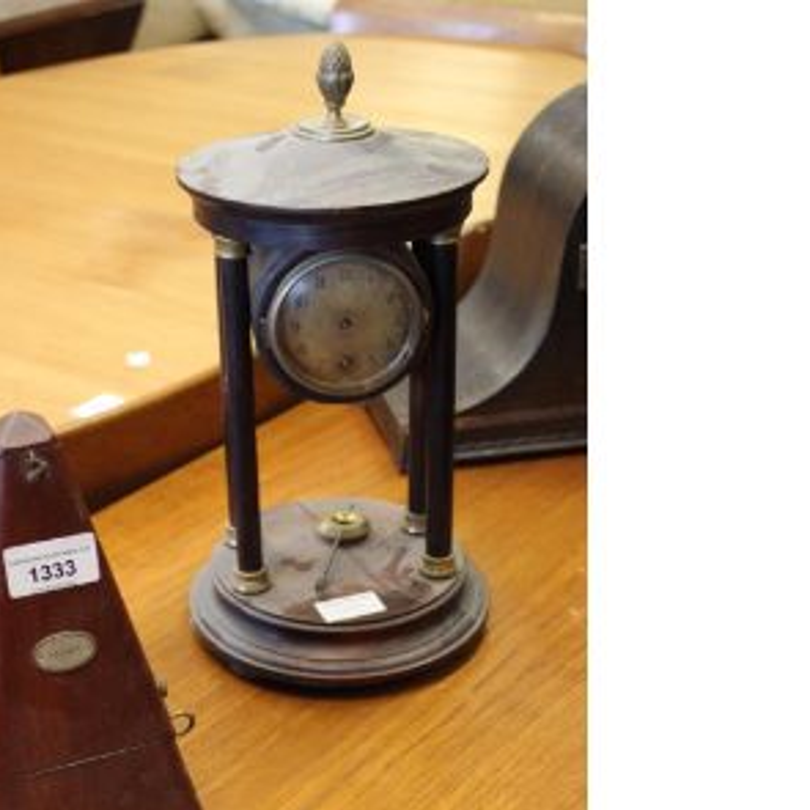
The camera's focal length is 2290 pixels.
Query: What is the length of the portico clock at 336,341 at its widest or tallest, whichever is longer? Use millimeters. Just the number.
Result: 323
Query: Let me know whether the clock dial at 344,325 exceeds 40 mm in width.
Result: yes
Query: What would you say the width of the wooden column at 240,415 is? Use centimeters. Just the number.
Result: 1.4
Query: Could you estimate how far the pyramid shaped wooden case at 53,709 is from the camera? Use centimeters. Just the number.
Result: 102.4
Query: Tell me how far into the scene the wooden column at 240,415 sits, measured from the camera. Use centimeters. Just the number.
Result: 119.6
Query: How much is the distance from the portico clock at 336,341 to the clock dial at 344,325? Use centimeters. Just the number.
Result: 0.9
